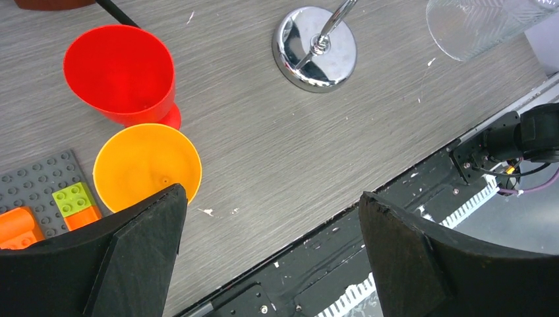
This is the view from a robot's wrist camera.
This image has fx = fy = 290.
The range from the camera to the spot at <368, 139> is 48.9 centimetres.
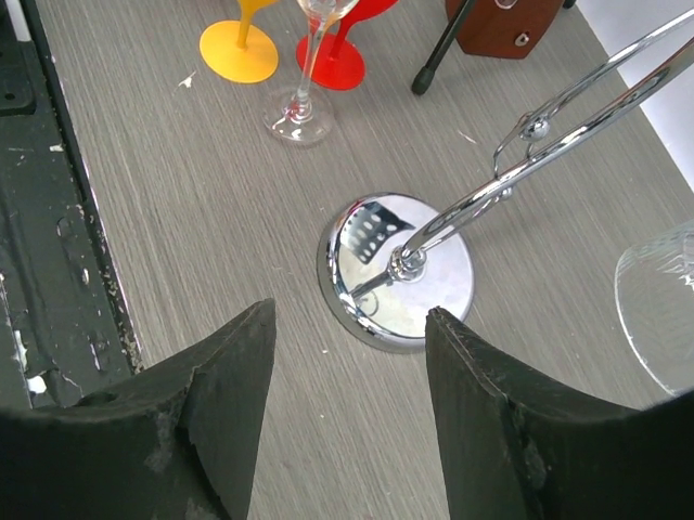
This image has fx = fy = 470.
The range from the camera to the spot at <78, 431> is 4.6 centimetres.
